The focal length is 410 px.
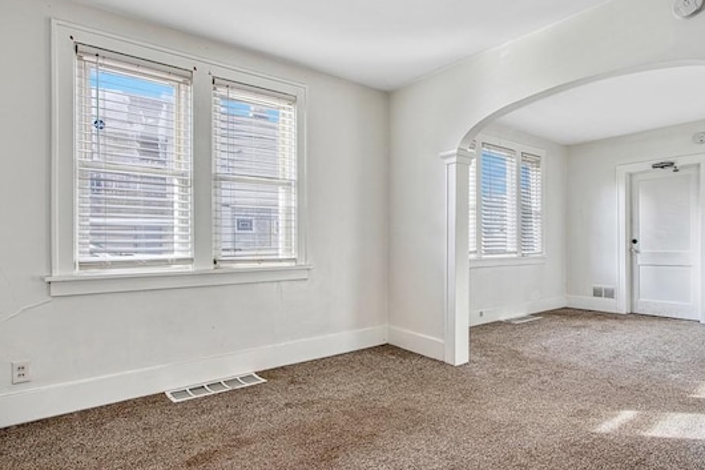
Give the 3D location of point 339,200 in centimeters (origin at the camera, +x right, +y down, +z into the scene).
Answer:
(-12, -33, 392)

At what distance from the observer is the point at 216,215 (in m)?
3.22

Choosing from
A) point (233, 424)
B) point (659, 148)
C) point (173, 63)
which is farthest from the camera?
point (659, 148)

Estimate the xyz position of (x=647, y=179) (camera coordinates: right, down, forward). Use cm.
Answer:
(425, -80, 582)

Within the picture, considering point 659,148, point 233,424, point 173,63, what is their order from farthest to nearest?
point 659,148, point 173,63, point 233,424

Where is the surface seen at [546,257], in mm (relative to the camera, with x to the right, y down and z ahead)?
(2962, 347, 6174)

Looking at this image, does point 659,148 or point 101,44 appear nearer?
point 101,44

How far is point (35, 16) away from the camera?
2.58 m

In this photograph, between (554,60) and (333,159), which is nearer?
(554,60)

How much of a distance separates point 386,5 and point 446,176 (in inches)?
58.9

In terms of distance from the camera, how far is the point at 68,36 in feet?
8.72

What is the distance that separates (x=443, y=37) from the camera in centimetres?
311

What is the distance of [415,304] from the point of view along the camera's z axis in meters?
3.94

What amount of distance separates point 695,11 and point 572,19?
0.71m

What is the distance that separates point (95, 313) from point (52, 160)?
3.30 feet

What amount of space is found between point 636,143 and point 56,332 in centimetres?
707

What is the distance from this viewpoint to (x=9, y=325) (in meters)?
2.46

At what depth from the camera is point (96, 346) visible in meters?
2.72

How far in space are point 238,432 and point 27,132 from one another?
221 cm

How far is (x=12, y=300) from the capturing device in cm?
247

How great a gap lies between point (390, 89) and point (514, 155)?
2.44 m

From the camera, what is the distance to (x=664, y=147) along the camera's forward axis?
5572mm
